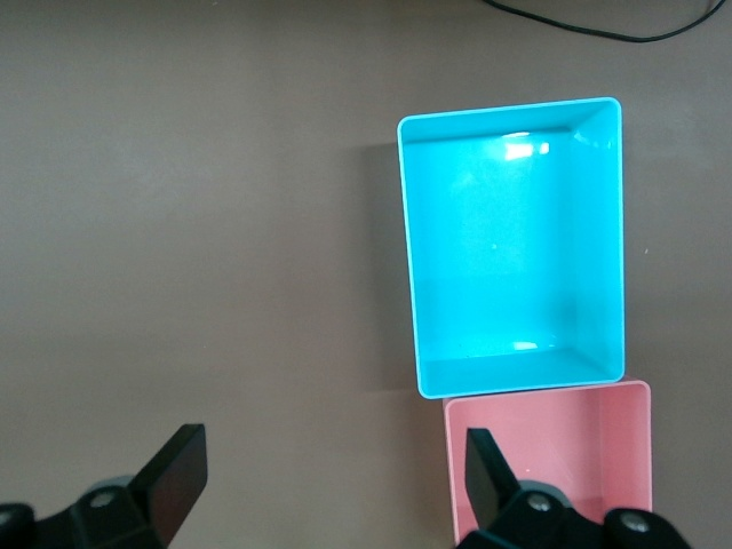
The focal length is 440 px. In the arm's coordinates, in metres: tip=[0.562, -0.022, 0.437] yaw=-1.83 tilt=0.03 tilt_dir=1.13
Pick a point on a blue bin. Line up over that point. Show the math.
Blue bin: pixel (511, 112)
Spot straight below the gripper: (366, 284)
Gap right in the picture ≈ 0.164 m
Gap up in the picture ≈ 0.202 m
Picture right, in the arm's axes = (cos(yaw), sin(yaw)) = (cos(-1.83), sin(-1.83)) = (-0.256, -0.967)
Picture up, in the arm's axes = (-sin(yaw), cos(yaw)) = (0.967, -0.256)
Move = gap right × picture right + gap up × picture up = 0.164 × (-0.256, -0.967) + 0.202 × (0.967, -0.256) = (0.153, -0.210) m
New position = tip + move = (0.562, -0.022) + (0.153, -0.210) = (0.715, -0.232) m
Distance to move = √(0.153² + (-0.210)²) = 0.260 m
Lined up already (within 0.02 m)? 0.260 ≥ 0.02, so no
